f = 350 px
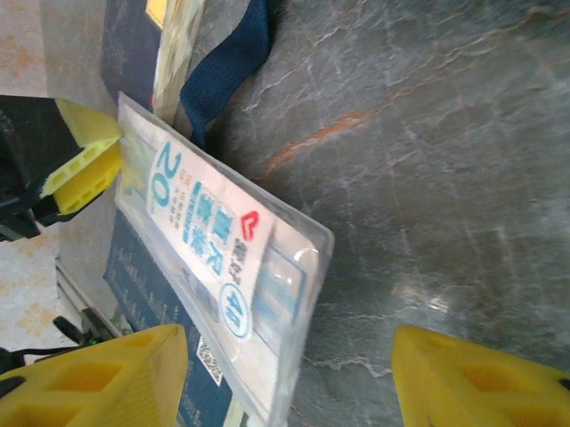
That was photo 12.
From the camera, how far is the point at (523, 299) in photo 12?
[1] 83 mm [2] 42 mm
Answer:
1
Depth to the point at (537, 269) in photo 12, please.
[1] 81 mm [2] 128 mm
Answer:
1
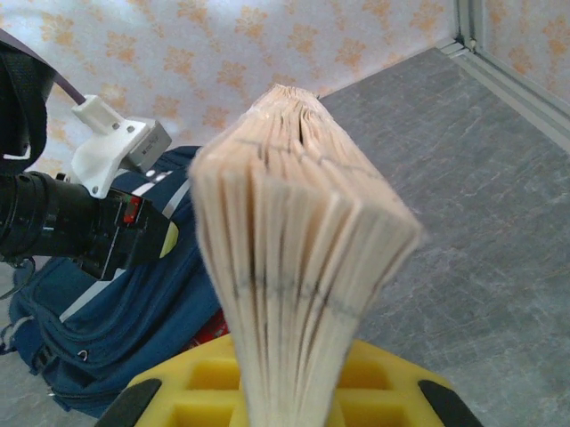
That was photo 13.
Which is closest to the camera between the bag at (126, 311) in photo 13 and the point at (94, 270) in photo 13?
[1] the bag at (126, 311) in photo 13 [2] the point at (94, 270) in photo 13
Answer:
2
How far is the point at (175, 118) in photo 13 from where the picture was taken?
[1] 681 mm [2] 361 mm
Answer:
1
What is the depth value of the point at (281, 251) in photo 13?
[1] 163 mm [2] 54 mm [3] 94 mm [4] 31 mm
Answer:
2
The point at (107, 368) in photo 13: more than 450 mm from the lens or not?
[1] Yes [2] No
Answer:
2
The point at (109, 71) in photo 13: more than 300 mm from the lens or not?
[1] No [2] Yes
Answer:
2
